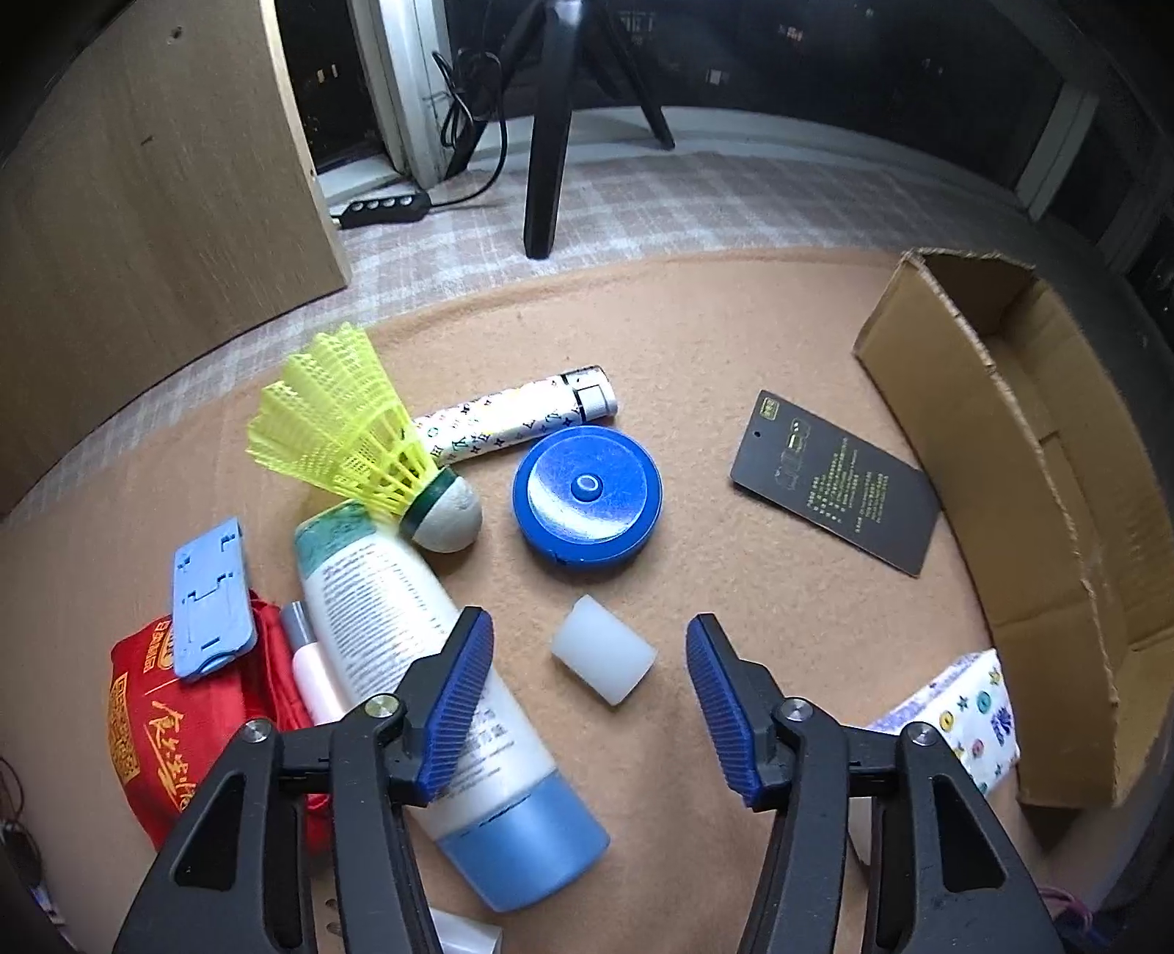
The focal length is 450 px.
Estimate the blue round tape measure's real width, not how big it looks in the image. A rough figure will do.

5 cm

